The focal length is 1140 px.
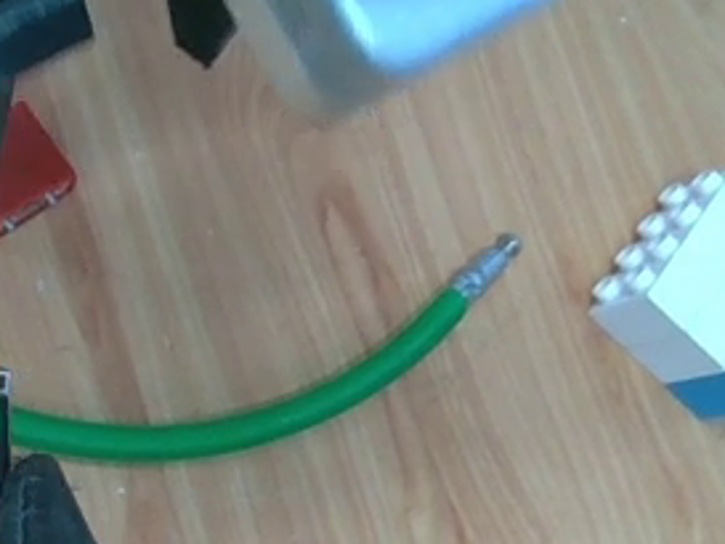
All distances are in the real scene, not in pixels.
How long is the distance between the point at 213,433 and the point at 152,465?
0.072ft

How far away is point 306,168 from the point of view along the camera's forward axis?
1.328ft

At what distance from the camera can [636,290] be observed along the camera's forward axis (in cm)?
42.6

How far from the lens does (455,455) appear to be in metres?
0.41

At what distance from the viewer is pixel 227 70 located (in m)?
0.40

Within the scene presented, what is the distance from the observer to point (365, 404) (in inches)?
15.51

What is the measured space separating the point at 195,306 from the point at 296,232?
0.151 ft

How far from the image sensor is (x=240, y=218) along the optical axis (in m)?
0.39

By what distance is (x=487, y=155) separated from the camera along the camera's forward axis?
43.9 cm

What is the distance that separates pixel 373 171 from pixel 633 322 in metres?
0.10

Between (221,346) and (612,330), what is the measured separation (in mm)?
147

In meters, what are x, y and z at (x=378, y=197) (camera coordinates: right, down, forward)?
(0.003, -0.026, 0.415)

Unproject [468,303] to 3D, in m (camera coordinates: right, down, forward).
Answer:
(0.033, 0.011, 0.411)

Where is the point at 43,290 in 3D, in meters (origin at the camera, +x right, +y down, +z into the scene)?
(-0.100, 0.006, 0.352)

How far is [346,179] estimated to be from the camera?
0.41 metres

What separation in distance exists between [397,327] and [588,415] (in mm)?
77

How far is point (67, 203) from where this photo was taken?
362 mm
